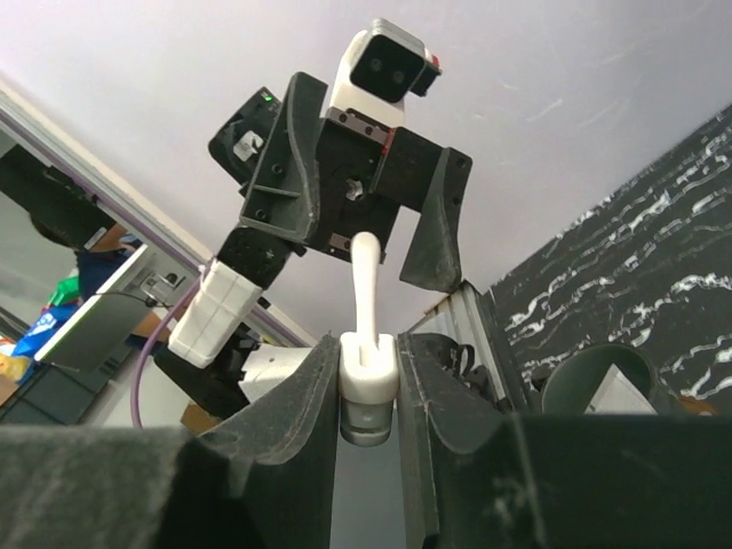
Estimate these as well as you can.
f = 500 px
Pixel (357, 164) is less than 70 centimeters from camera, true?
Yep

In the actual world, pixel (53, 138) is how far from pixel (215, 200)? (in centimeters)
Looks like 24.8 centimeters.

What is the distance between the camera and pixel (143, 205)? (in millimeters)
Depth: 799 millimeters.

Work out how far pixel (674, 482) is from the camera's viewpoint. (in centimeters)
Estimated at 3.0 centimeters.

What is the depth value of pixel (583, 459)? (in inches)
Estimated at 1.3 inches.

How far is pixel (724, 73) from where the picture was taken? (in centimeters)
I'd estimate 69.5 centimeters.

